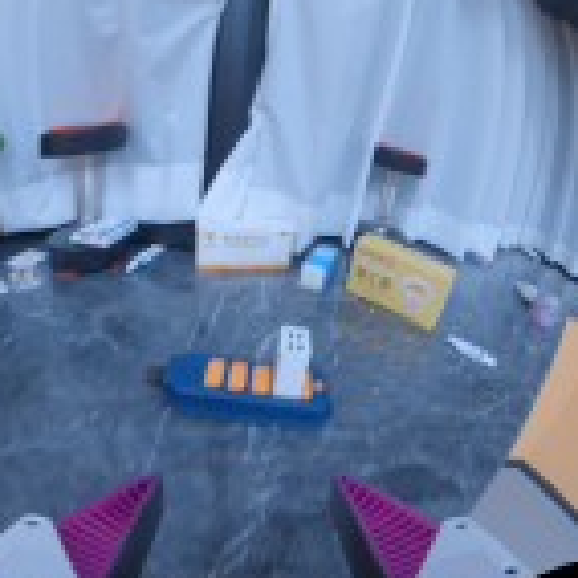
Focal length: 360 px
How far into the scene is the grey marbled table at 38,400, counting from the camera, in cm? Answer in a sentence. From the viewpoint of this photo, the grey marbled table at 38,400 is 30 cm away.
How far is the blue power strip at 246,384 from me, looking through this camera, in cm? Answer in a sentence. The estimated depth of the blue power strip at 246,384 from the camera is 34 cm.
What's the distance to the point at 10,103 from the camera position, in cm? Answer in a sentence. The point at 10,103 sits 44 cm from the camera.
